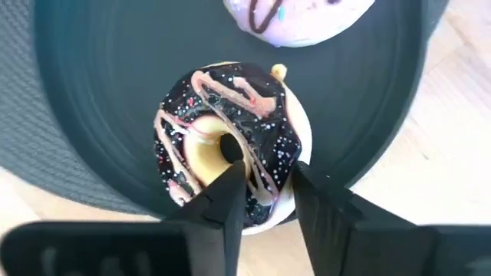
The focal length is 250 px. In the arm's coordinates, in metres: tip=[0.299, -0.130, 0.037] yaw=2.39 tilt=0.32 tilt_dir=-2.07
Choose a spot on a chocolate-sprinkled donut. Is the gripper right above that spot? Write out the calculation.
Chocolate-sprinkled donut: at (229, 146)
Going straight down, the gripper lands at: (268, 181)
Gap right in the image ≈ -0.019 m
Gap up in the image ≈ 0.014 m
Image right, in the arm's axes = (cos(yaw), sin(yaw)) = (cos(2.39), sin(2.39)) = (-0.731, 0.683)
Image up, in the arm's axes = (-sin(yaw), cos(yaw)) = (-0.683, -0.731)
Move = gap right · image right + gap up · image up = -0.019 · (-0.731, 0.683) + 0.014 · (-0.683, -0.731) = (0.004, -0.023) m
Target = tip + move = (0.299, -0.130) + (0.004, -0.023) = (0.303, -0.153) m
Distance to move = √(0.004² + (-0.023)²) = 0.023 m
Lined up (within 0.02 m)? 0.023 ≥ 0.02, so no
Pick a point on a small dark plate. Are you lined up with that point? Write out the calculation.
Small dark plate: at (91, 100)
Going straight down, the gripper lands at: (268, 181)
Gap right in the image ≈ -0.104 m
Gap up in the image ≈ 0.040 m
Image right, in the arm's axes = (cos(yaw), sin(yaw)) = (cos(2.39), sin(2.39)) = (-0.731, 0.683)
Image up, in the arm's axes = (-sin(yaw), cos(yaw)) = (-0.683, -0.731)
Move = gap right · image right + gap up · image up = -0.104 · (-0.731, 0.683) + 0.040 · (-0.683, -0.731) = (0.049, -0.100) m
Target = tip + move = (0.299, -0.130) + (0.049, -0.100) = (0.348, -0.230) m
Distance to move = √(0.049² + (-0.100)²) = 0.111 m
Lined up (within 0.02 m)? 0.111 ≥ 0.02, so no
